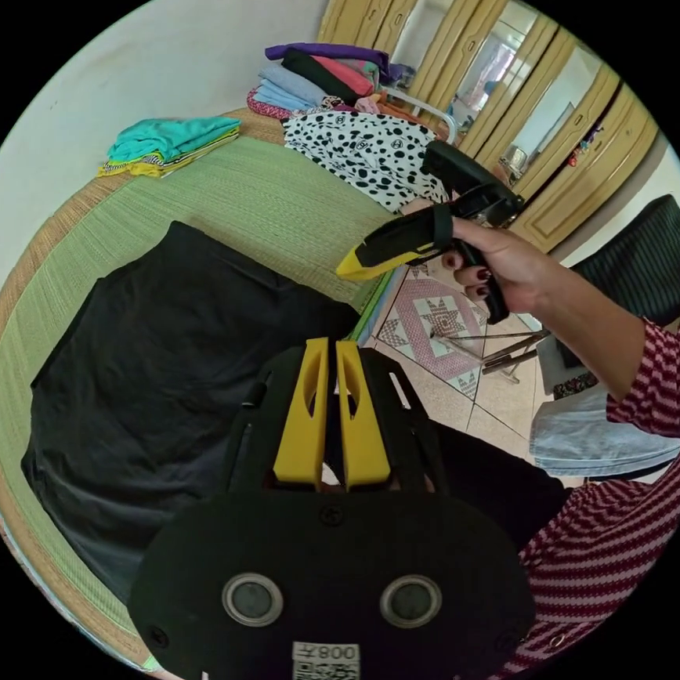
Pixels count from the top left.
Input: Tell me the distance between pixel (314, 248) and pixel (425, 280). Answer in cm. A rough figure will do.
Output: ~92 centimetres
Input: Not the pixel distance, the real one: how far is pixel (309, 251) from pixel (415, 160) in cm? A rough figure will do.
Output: ~44 centimetres
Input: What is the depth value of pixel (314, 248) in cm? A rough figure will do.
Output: ~33 centimetres
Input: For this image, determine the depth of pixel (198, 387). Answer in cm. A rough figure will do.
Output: ~19 centimetres
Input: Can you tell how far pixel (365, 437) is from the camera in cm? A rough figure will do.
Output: ~7 centimetres
